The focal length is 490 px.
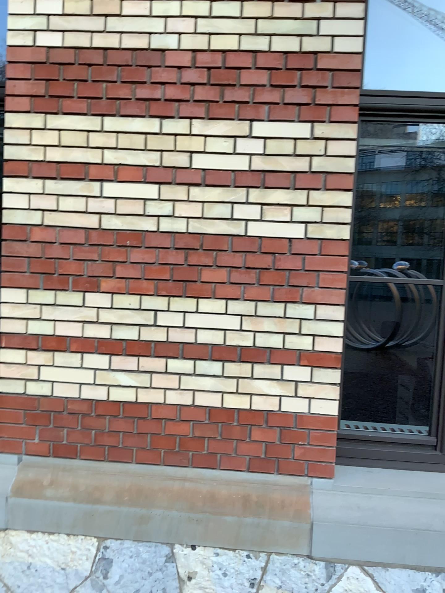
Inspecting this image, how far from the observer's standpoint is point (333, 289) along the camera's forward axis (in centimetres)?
214

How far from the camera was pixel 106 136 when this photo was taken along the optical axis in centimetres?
217

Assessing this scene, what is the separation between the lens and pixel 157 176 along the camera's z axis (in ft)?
7.09

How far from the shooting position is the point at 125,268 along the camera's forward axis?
86.4 inches

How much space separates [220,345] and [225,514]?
732 mm

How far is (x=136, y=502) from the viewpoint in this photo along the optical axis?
2170 millimetres

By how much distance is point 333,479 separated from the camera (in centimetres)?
222

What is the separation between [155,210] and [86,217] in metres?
0.31

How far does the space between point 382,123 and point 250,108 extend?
625 millimetres

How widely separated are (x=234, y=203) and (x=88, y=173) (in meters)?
0.66

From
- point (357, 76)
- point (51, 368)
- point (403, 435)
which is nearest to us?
point (357, 76)

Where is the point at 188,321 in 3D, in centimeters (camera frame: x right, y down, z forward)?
(-15, 14, 219)

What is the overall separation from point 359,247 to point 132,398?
1.22 m

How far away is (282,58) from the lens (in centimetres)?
210

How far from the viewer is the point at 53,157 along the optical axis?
219 cm

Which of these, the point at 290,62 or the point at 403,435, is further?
the point at 403,435

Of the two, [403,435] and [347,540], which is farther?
[403,435]

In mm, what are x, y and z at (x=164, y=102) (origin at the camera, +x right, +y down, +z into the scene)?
(-248, -820, 2145)

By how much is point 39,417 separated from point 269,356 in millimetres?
1087

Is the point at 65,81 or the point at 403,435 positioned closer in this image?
the point at 65,81

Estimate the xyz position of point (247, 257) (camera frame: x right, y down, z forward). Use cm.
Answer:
(12, -14, 216)

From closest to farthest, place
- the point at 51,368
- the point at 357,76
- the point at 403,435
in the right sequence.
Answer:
the point at 357,76 < the point at 51,368 < the point at 403,435

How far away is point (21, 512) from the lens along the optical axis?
220cm
